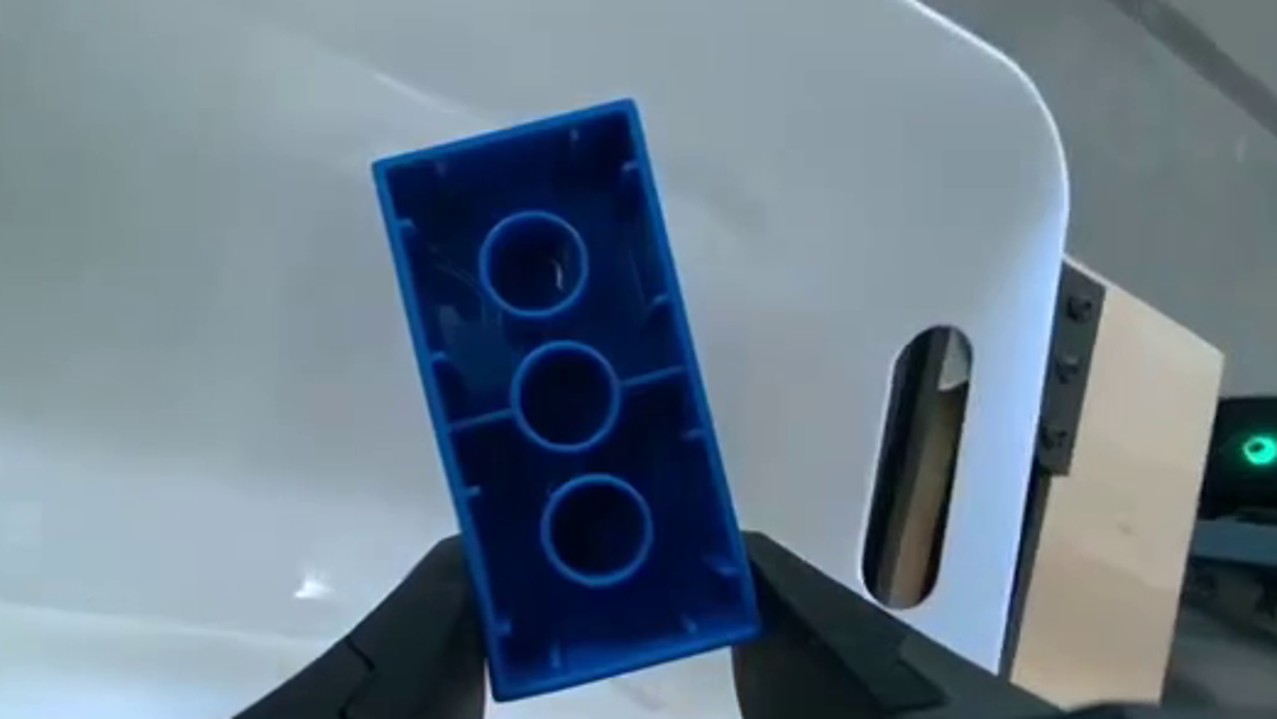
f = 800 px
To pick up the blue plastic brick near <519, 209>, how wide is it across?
2.9 cm.

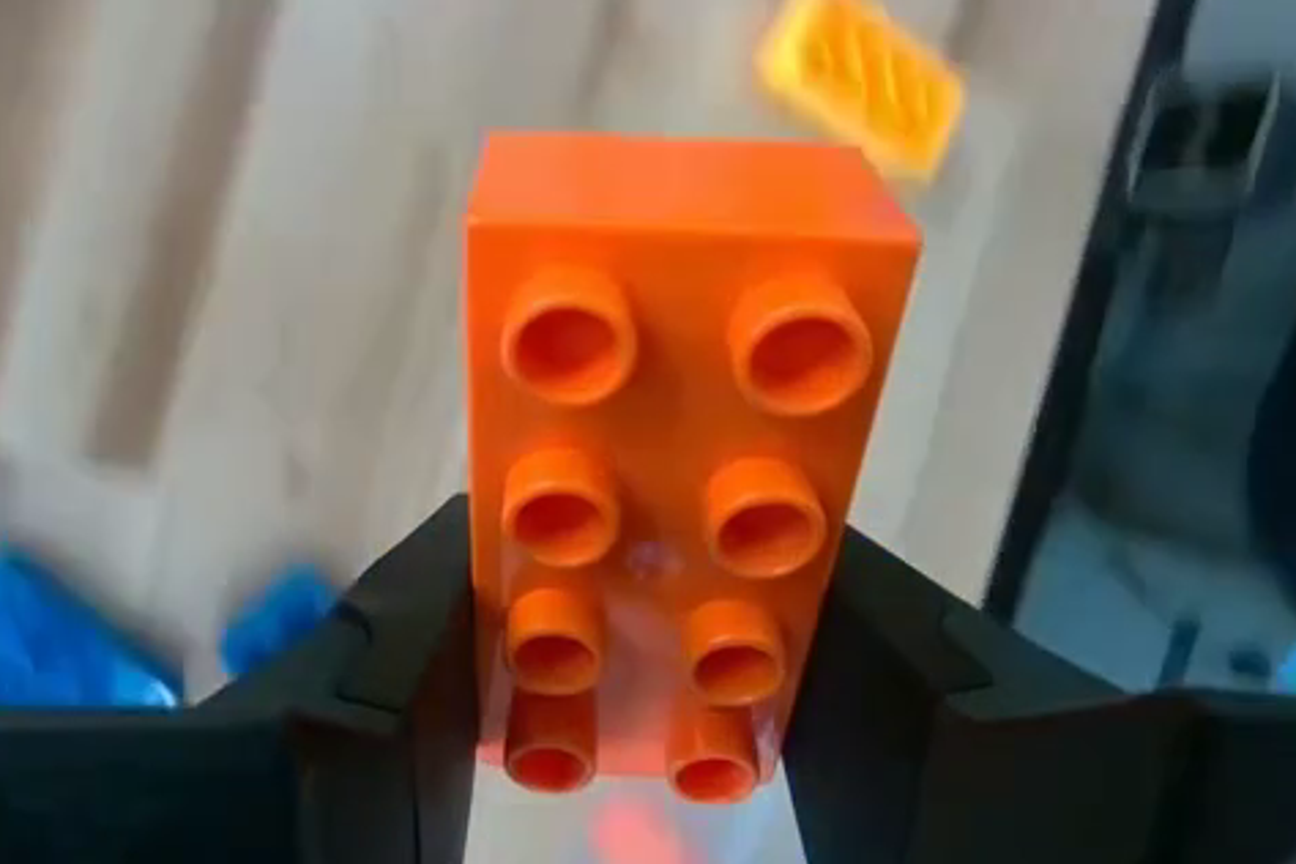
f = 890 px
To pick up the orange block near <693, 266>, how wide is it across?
3.1 cm.

